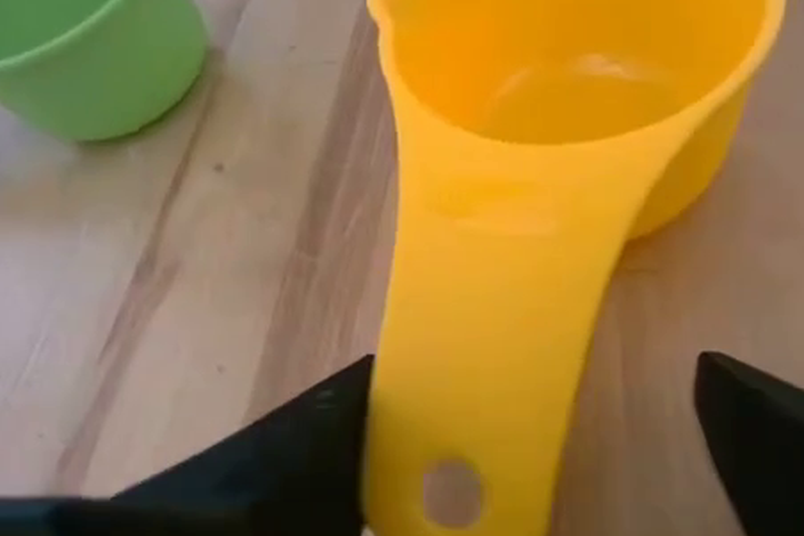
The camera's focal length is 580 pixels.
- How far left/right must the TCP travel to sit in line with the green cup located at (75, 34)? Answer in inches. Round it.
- 5 in to the left
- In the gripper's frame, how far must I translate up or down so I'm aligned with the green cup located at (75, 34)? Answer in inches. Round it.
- 3 in up
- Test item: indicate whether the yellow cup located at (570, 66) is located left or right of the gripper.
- right
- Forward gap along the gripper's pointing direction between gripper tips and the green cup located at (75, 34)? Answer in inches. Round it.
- 3 in
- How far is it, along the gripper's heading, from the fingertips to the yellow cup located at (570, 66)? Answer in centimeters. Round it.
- 6 cm
